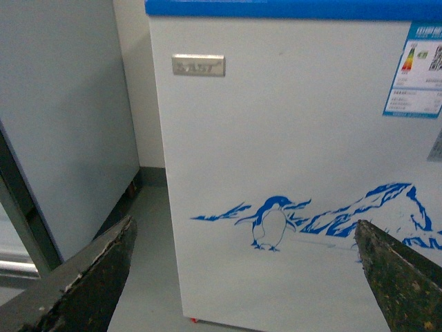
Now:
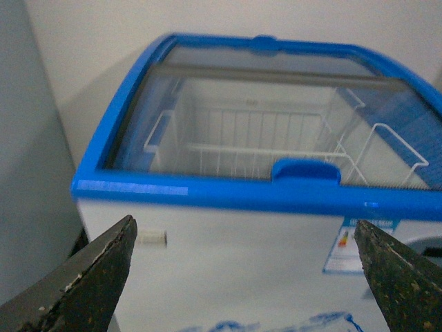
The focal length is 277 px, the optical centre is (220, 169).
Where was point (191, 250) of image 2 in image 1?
[243, 164]
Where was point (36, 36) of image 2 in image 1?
[119, 29]
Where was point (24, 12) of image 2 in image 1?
[113, 10]
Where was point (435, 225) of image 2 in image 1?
out of view
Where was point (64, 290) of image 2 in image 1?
on the gripper
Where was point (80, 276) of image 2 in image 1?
on the gripper
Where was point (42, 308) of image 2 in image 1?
on the gripper
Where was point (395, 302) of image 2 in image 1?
on the gripper
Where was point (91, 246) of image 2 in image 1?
on the gripper
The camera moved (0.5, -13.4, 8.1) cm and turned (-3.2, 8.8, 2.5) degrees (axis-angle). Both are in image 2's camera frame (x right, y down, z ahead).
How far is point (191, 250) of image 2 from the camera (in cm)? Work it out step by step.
Match in image 1: (243, 164)
Lens distortion: small
Corrected for the turn = (243, 164) rotated by (3.2, -8.8, -2.5) degrees = (200, 148)
Disparity in y = 148 - 250 = -102 px
Pixels from centre = 148 - 169 = -21 px
Depth = (focal length * move down - pixels from centre * move ahead) / disparity = (277 * (-13.4) - (-21) * 8.1) / (-102) = (-3711.8 - (-170.1)) / (-102) = -3541.7 / (-102) = 34.7 cm
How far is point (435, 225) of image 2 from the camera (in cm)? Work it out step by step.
Match in image 1: out of view, so can't triangulate
Depth ~ 31.7 cm
